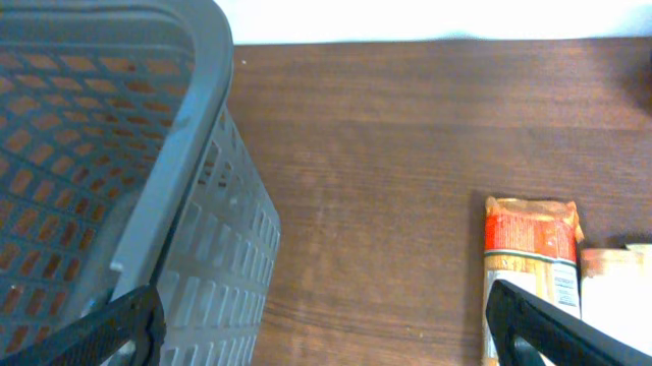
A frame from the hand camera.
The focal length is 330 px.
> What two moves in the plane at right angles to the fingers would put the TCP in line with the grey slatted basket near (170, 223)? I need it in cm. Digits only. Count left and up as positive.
[6.0, 0.2]
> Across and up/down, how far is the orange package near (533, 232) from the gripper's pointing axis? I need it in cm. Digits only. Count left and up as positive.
[-21.1, -12.0]
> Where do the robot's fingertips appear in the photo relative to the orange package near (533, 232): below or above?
below
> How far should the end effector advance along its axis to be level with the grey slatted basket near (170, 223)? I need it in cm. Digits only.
3.7
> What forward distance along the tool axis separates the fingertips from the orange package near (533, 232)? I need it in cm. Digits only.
21.0
